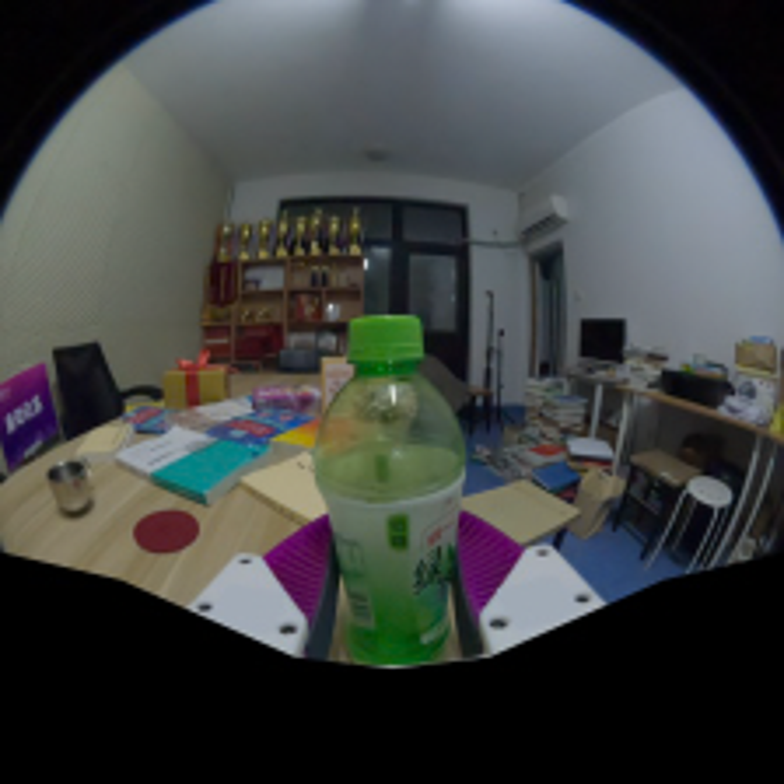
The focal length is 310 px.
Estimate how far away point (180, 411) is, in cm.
65.3
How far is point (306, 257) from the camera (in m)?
2.83
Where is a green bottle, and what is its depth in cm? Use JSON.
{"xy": [390, 491], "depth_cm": 8.9}
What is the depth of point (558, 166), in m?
2.23
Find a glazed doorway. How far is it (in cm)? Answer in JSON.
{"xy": [428, 274], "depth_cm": 330.4}
